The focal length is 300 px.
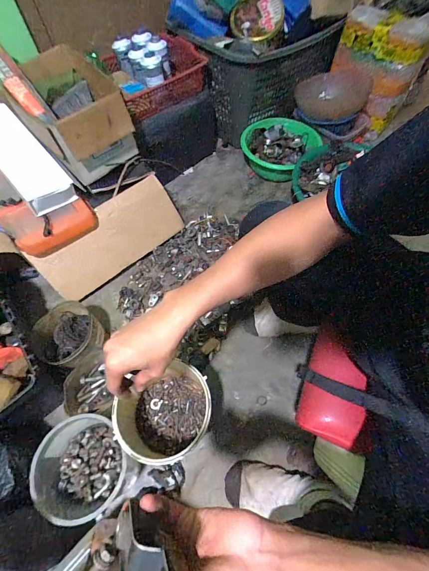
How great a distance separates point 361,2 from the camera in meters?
0.90

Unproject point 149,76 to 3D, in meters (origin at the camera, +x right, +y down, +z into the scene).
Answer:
(-0.187, -0.601, 0.852)

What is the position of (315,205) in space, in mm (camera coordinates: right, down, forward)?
(122, -97, 361)

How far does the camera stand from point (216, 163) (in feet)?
3.55

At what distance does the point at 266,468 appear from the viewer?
0.63m

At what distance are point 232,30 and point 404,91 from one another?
0.64 metres

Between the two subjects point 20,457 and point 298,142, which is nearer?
point 20,457

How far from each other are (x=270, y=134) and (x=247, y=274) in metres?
0.82

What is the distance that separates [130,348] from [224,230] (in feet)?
2.14

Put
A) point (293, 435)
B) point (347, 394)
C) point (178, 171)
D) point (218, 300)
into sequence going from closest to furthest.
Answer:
point (218, 300), point (347, 394), point (293, 435), point (178, 171)

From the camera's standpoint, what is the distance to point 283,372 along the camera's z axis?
0.76 meters

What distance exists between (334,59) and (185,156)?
584 mm

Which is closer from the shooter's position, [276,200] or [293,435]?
[293,435]

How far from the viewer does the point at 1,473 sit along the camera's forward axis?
1.689ft

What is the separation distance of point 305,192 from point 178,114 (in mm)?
480

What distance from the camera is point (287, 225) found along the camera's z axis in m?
0.36

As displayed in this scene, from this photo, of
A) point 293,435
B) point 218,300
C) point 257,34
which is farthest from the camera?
point 257,34

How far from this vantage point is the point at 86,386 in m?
0.68

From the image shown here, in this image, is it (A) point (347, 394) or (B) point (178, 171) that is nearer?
(A) point (347, 394)

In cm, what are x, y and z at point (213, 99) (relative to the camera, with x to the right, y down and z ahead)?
(-0.2, -60.5, 96.3)

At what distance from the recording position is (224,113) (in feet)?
3.39

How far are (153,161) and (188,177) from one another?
134 mm

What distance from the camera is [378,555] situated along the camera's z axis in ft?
0.71
